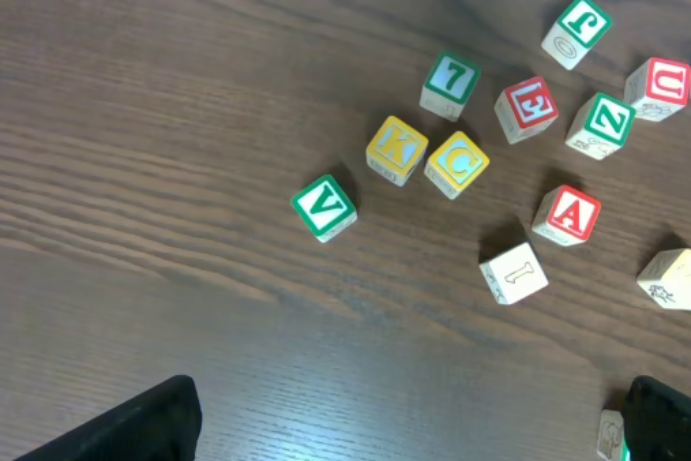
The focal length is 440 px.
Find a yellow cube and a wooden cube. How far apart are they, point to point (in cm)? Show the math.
Yellow cube: pixel (457, 162), depth ~ 28.3 cm
Wooden cube: pixel (679, 280), depth ~ 28.5 cm
Difference in the image plane ~ 16.3 cm
Depth difference = 28.5 - 28.3 = 0.2 cm
Total distance = sqrt(difference in the image plane**2 + depth difference**2) = sqrt(16.3**2 + 0.2**2) = 16.3 cm
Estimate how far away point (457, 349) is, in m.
0.300
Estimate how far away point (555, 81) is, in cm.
32.6
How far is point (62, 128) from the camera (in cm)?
29.9
